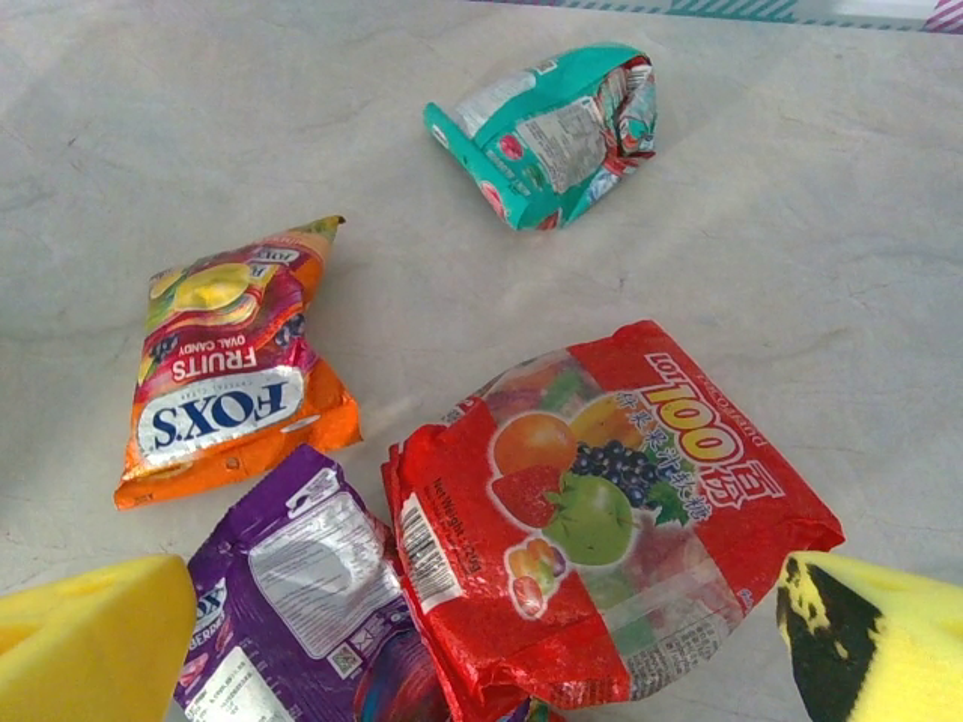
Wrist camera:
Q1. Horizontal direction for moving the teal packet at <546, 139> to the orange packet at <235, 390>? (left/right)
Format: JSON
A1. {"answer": "left"}

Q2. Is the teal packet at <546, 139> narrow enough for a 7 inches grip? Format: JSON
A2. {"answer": true}

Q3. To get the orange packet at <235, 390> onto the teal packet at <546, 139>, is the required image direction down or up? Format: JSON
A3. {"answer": "up"}

